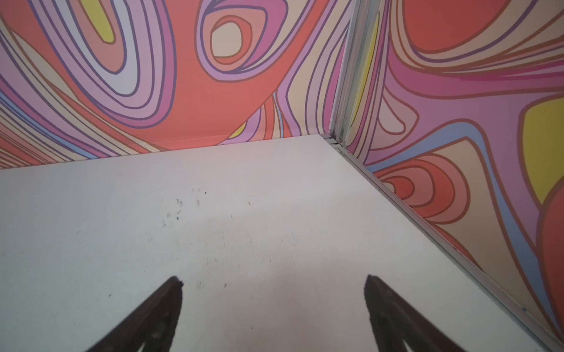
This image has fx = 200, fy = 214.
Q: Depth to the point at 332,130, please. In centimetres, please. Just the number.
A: 50.3
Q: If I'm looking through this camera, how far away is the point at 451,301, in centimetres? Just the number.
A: 18.7
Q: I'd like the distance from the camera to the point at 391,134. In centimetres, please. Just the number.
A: 37.0
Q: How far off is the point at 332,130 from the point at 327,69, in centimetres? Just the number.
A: 13.5
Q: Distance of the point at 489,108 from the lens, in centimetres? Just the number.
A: 23.1
